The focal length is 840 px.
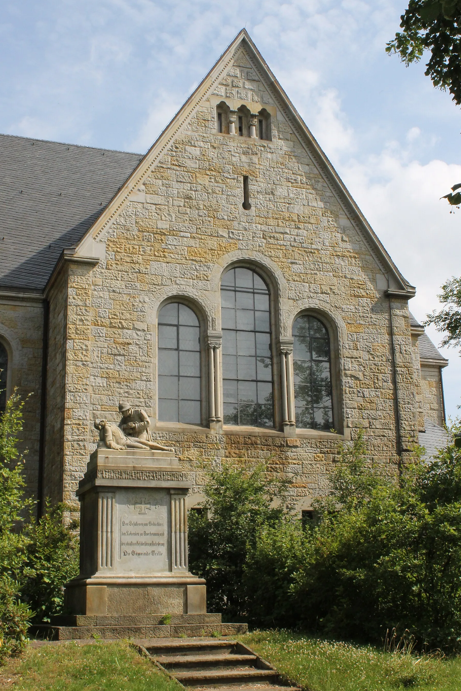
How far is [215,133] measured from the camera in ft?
65.5

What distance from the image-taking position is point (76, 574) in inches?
538

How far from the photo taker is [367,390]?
762 inches

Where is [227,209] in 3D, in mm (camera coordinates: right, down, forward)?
(-62, -3130, 19457)

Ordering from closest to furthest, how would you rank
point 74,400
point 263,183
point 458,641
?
point 458,641
point 74,400
point 263,183

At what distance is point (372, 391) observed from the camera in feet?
63.6

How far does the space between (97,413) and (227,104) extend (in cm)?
830

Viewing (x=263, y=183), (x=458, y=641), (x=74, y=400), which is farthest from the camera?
(x=263, y=183)

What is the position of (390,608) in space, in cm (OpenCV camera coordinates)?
(228, 375, 1209)

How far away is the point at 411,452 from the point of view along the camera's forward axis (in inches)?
756

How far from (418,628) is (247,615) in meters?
3.70

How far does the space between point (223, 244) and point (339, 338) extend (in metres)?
3.43

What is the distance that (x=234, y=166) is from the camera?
1985cm

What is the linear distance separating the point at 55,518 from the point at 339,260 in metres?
9.29

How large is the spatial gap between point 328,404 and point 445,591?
7.80 metres

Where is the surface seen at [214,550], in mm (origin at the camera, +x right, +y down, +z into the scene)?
(-285, 3748, 15479)

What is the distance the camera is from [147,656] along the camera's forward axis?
32.9 ft

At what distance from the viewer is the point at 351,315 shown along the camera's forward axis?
779 inches

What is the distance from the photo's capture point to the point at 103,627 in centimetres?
1106

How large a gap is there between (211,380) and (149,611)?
718 cm

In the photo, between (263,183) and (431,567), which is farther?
(263,183)

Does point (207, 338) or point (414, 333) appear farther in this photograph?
point (414, 333)

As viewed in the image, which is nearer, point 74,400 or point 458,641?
point 458,641
